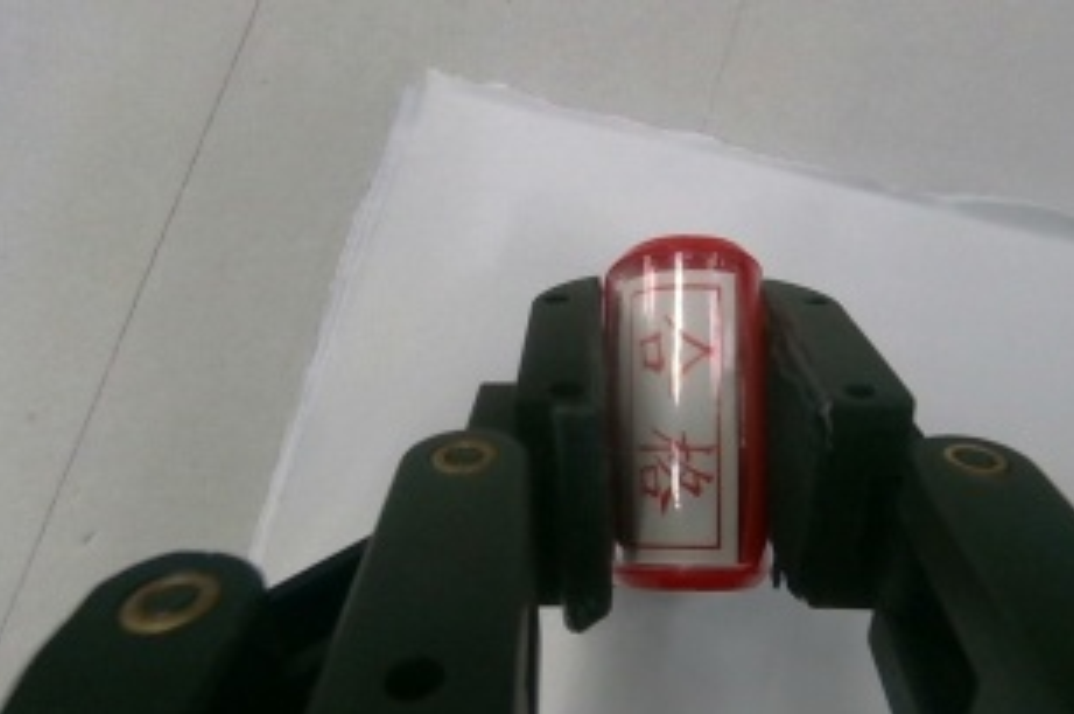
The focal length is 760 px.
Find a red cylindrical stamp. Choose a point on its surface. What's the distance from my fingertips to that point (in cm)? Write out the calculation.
Where the fingertips would meet: pixel (660, 387), depth ~ 10.8 cm
Red cylindrical stamp: pixel (683, 344), depth ~ 10.2 cm
Forward = object depth - fingertip depth = 10.2 - 10.8 = -0.6 cm
Right of the fingertips ~ 0.3 cm
Down from the fingertips ~ -0.5 cm
Total distance = sqrt(forward**2 + right**2 + down**2) = sqrt((-0.6)**2 + 0.3**2 + (-0.5)**2) = 0.8 cm
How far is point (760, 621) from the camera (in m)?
0.128
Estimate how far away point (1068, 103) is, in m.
0.143
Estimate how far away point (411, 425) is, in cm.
13.2
